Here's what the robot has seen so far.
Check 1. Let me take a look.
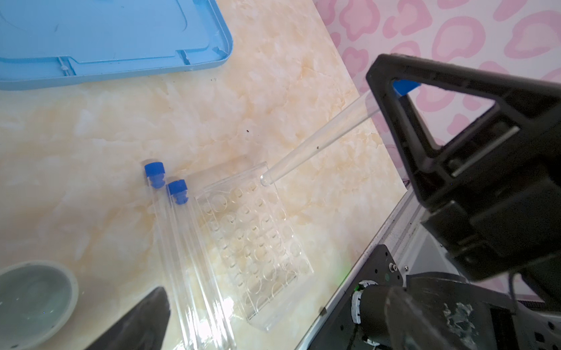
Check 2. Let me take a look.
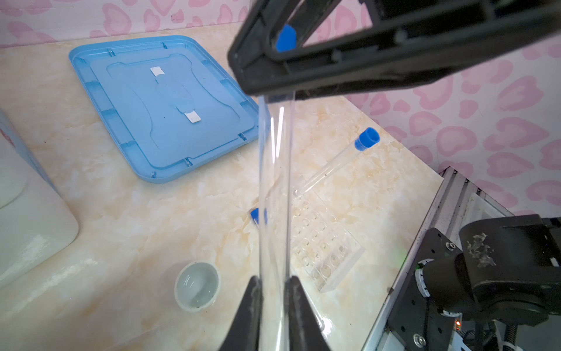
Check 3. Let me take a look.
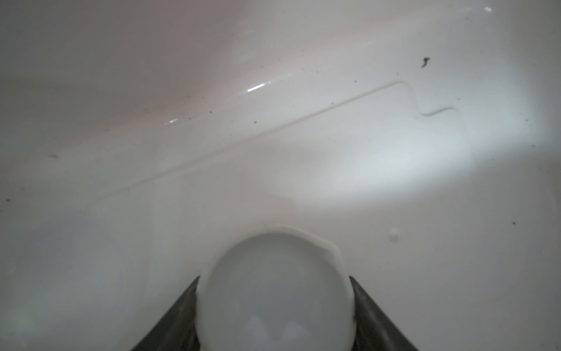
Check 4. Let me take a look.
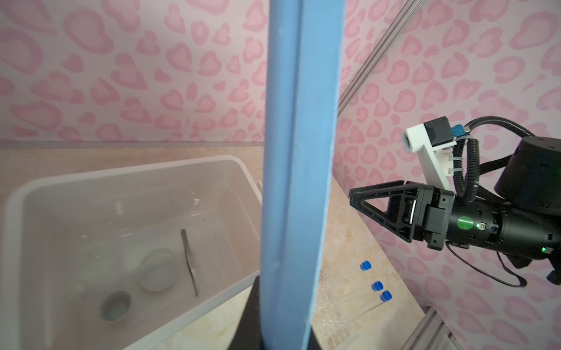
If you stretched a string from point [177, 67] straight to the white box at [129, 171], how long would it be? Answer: Around 11.5 inches.
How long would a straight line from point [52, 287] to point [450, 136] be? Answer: It comes to 21.1 inches.
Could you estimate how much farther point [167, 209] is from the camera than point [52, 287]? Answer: Around 6.6 inches, I think.
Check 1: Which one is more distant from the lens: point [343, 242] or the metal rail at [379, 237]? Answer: It's the metal rail at [379, 237].
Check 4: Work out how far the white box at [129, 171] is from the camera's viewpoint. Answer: It's roughly 12.4 inches from the lens.
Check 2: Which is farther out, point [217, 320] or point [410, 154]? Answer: Looks like point [410, 154].
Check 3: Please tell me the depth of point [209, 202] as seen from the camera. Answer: Approximately 3.6 inches.
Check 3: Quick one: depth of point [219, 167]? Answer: Maybe 3.6 inches.
